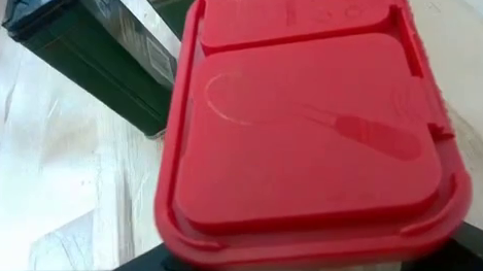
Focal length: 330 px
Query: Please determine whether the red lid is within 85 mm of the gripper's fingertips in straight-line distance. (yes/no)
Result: Yes.
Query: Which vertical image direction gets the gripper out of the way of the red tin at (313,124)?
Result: down
